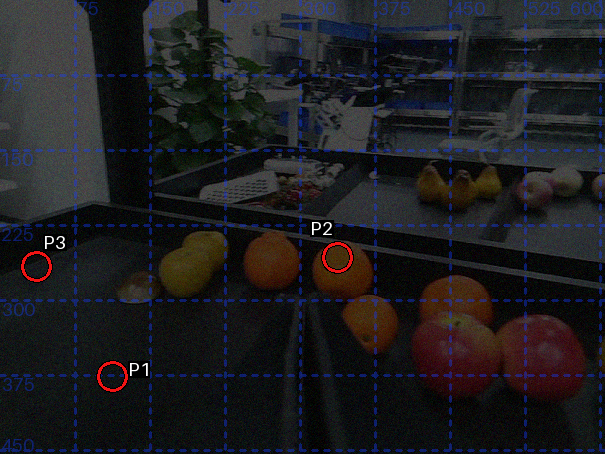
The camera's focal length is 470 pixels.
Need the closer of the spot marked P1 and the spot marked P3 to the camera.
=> the spot marked P1
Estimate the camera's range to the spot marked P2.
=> 27.8 in
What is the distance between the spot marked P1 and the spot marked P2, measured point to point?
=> 13.3 in
